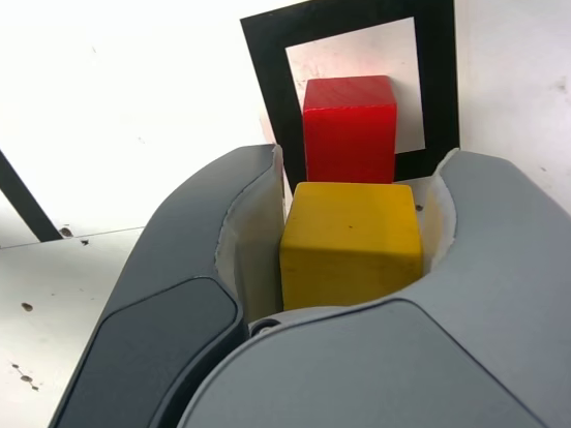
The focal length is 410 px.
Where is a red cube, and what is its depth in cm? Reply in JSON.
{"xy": [350, 113], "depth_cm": 17.0}
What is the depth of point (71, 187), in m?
0.259
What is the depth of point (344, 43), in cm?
19.4
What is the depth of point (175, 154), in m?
0.238
